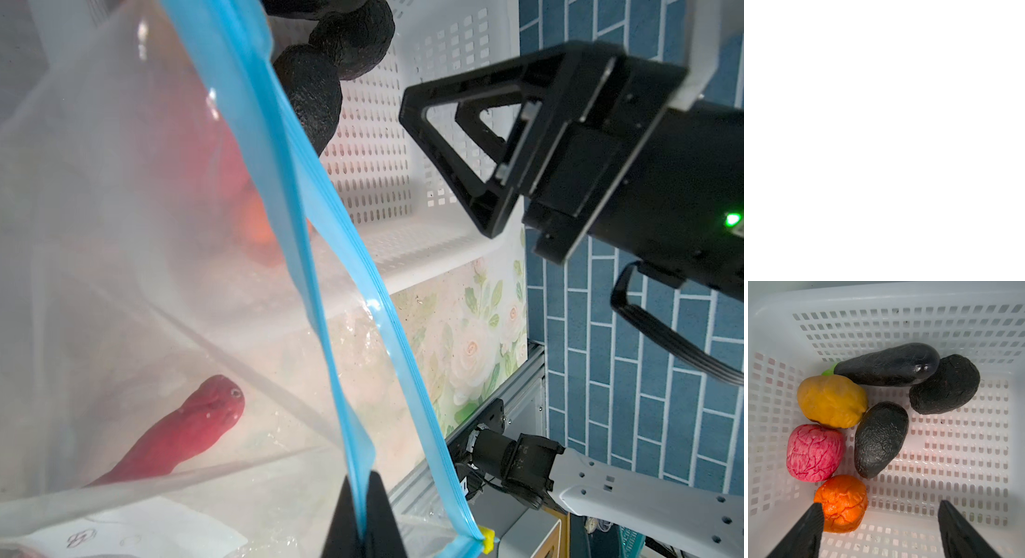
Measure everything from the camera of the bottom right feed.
**Question:** Fingertips to the pink bumpy ball near [814, 452]: how far in centimetres?
**Answer:** Right now, the pink bumpy ball near [814, 452] is 11.7 centimeters from the gripper tips.

